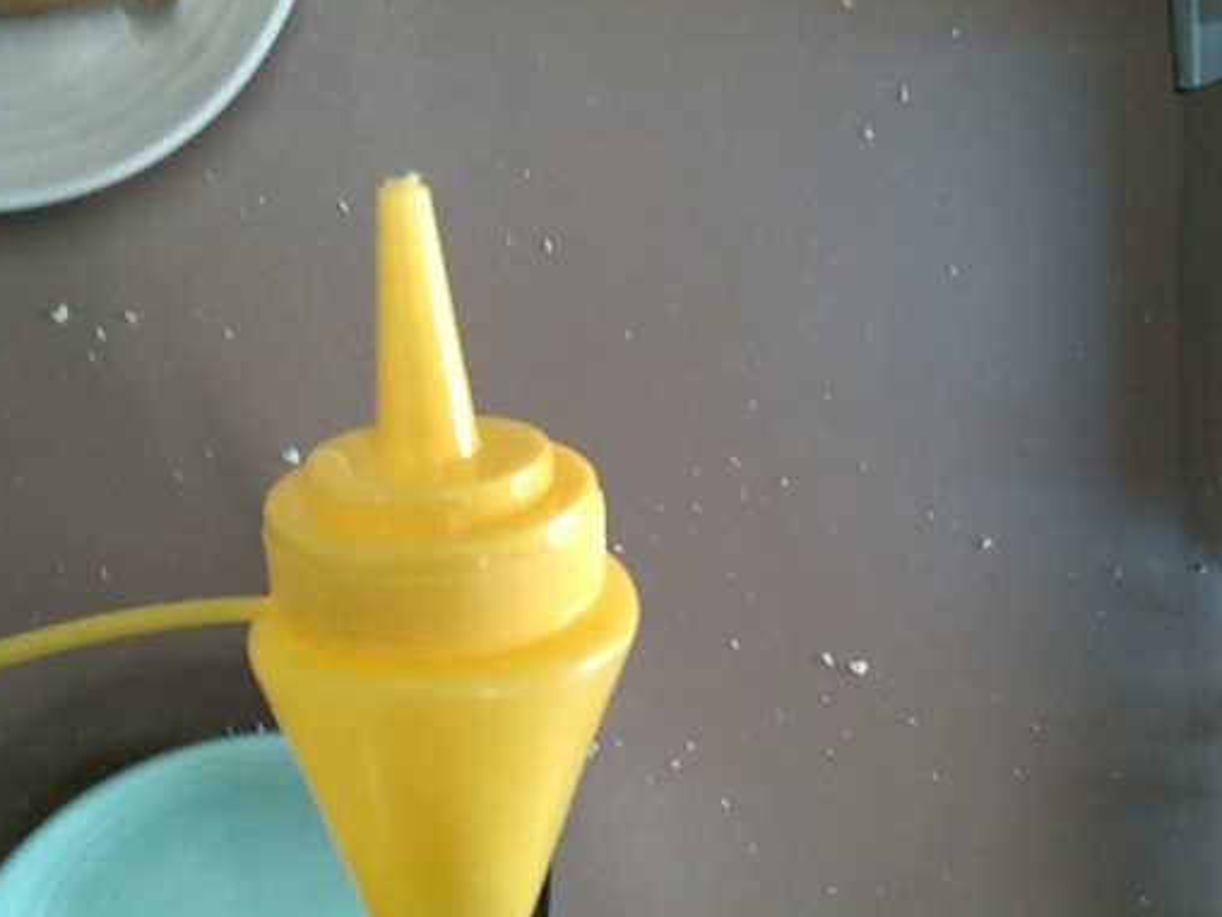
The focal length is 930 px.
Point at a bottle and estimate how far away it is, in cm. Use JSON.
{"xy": [439, 648], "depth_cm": 10.0}
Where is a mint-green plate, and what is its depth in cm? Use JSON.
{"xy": [198, 855], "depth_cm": 32.5}
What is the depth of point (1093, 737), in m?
0.464
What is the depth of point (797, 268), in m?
0.339
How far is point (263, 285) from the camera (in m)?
0.285
